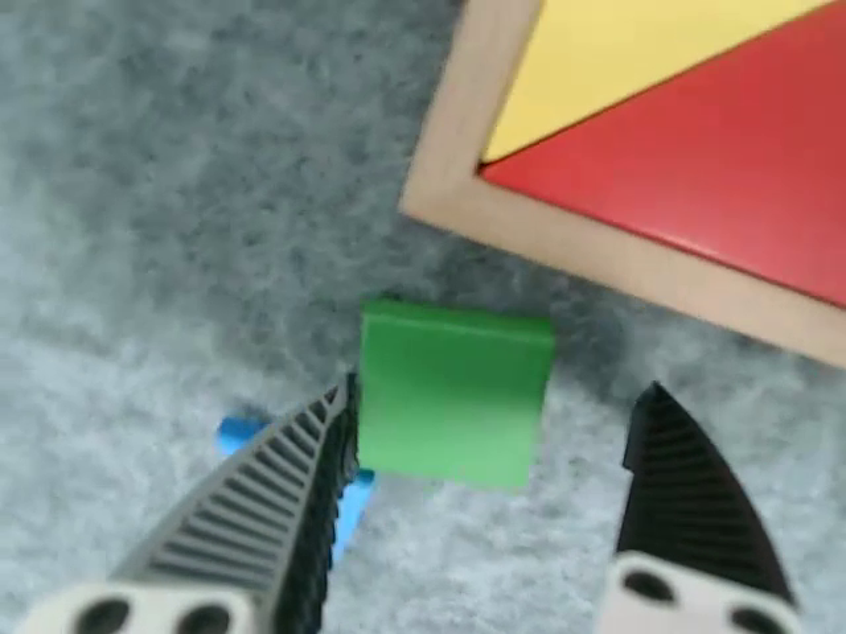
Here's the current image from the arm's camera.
> How wide is the green square, so I know how far to open the claw? Measure in mm. No need to be exact. Reply in plain English.
Close to 34 mm.
> Give me the depth of the green square. Measure in mm. No need to be exact. Reply in plain English.
Roughly 110 mm.
